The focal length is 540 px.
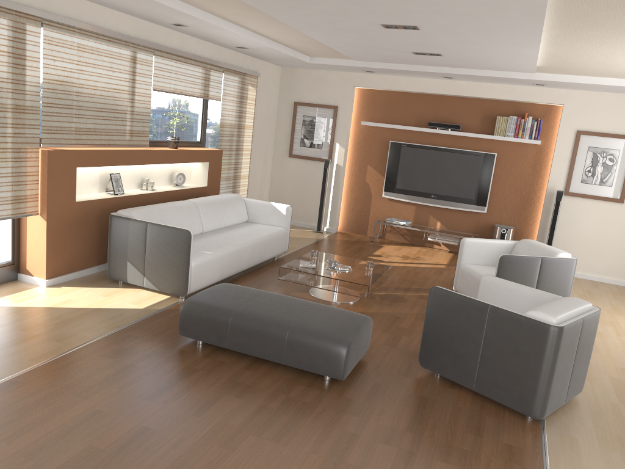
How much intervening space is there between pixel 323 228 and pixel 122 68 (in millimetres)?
4305

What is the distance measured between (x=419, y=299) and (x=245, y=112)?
3.85 m

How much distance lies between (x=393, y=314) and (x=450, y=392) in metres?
1.49

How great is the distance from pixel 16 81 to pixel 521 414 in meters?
4.44

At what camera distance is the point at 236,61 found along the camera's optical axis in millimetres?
7367

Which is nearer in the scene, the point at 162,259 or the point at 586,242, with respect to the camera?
the point at 162,259

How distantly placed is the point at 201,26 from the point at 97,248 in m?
2.47

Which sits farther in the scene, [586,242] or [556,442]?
[586,242]

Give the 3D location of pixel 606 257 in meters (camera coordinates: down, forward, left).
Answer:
(0.31, 7.40, -4.02)

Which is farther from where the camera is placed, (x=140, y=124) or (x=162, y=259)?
(x=140, y=124)

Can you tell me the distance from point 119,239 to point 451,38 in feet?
11.2

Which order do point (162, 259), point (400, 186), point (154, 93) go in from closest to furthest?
point (162, 259)
point (154, 93)
point (400, 186)

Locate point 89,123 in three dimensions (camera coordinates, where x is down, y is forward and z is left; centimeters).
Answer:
(-103, 506, 208)

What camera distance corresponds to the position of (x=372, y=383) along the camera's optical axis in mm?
3673

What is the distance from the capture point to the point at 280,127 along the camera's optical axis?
8.84 meters

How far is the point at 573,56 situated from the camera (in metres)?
5.26

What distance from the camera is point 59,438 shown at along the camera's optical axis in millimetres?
2693

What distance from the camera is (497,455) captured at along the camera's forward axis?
2.98 metres

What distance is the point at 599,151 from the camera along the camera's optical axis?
285 inches

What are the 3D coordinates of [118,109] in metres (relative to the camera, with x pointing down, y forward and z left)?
(-1.24, 5.38, 1.93)

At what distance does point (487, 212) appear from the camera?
8.11m

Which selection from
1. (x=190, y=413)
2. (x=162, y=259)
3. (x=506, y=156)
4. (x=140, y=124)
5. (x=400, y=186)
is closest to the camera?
(x=190, y=413)

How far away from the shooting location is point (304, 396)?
339 centimetres
